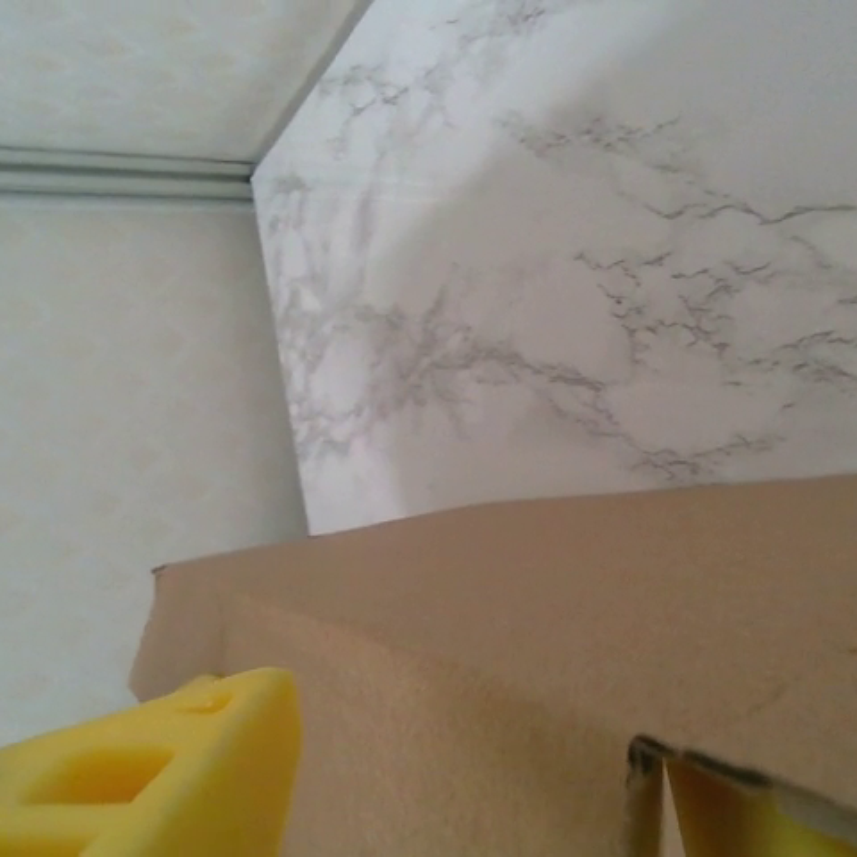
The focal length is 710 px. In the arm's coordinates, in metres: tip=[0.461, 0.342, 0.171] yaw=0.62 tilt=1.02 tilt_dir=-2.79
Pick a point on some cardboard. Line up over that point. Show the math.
Cardboard: pixel (504, 665)
Going straight down, the gripper lands at: (482, 705)
Offset right in the picture ≈ 0.002 m
Offset up in the picture ≈ 0.007 m
Picture right, in the arm's axes = (cos(yaw), sin(yaw)) = (cos(0.62), sin(0.62)) = (0.814, 0.581)
Picture up, in the arm's axes = (-sin(yaw), cos(yaw)) = (-0.581, 0.814)
Move = offset right * picture right + offset up * picture up = 0.002 * (0.814, 0.581) + 0.007 * (-0.581, 0.814) = (-0.002, 0.007) m
Goal = tip + move = (0.461, 0.342) + (-0.002, 0.007) = (0.459, 0.349) m
Distance to move = sqrt((-0.002)^2 + 0.007^2) = 0.007 m
Already lined up (within 0.02 m)? 0.007 < 0.02, so yes
